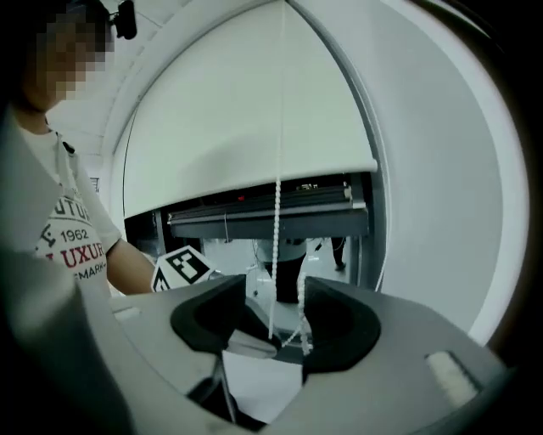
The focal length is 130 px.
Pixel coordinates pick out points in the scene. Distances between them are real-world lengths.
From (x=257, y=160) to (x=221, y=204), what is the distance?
0.736ft

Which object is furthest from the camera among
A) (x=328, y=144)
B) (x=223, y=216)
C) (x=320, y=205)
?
(x=223, y=216)

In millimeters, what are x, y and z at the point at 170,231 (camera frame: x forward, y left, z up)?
(569, 550, -85)

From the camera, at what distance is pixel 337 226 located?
32.2cm

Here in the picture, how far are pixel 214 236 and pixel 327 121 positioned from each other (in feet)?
1.68

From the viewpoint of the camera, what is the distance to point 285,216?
1.201ft

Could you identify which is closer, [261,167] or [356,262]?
[261,167]

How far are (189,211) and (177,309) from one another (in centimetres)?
57.1

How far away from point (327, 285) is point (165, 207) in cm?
76.8

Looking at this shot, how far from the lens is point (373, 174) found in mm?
245

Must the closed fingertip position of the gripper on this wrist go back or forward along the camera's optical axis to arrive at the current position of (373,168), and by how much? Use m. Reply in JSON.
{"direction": "forward", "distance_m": 0.107}

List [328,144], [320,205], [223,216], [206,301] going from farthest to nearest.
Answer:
[223,216], [320,205], [328,144], [206,301]

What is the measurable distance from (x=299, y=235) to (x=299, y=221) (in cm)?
4.2

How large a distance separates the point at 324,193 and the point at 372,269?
0.763 feet

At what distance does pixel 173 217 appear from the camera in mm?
540

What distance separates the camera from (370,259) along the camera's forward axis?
27.6cm

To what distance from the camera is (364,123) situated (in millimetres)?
235

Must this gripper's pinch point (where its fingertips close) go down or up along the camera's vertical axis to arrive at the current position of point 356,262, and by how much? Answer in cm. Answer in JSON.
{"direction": "down", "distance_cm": 11.2}

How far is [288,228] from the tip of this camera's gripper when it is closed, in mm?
265

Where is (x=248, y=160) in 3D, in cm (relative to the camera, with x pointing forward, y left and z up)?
(30.6, 6.7, 14.0)

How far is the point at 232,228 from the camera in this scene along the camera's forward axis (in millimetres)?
431

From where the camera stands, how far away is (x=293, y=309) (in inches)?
30.11

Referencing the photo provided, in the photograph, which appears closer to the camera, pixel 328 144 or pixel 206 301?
pixel 206 301

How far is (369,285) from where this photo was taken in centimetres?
26.8

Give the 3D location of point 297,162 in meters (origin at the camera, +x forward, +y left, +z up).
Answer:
(0.266, -0.049, 0.115)

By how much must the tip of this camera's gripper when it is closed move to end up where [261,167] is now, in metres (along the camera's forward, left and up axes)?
(0.187, 0.024, 0.166)
